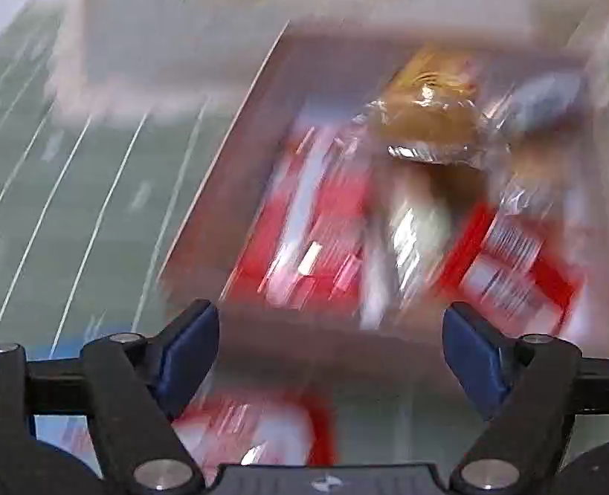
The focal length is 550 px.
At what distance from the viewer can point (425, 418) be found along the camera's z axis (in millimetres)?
245

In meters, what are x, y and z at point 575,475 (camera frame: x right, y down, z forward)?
(0.031, 0.027, 0.055)

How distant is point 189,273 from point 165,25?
0.232m

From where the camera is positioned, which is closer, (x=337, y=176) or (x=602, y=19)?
(x=337, y=176)

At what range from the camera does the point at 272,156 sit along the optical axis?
13.30 inches

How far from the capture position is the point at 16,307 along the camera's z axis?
0.309m

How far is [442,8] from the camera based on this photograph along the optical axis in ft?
1.105

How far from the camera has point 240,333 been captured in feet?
0.813

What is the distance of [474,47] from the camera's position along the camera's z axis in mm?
304

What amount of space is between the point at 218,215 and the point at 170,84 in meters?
0.179

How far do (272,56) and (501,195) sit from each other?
6.05 inches

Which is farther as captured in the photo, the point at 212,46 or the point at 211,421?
the point at 212,46

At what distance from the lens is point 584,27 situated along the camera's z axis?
1.292ft

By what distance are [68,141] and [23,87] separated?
4.64 inches

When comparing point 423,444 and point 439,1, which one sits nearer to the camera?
point 423,444

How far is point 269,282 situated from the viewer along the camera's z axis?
27.2 centimetres

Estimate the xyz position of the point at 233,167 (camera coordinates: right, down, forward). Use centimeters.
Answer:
(-3.7, -4.1, 28.6)
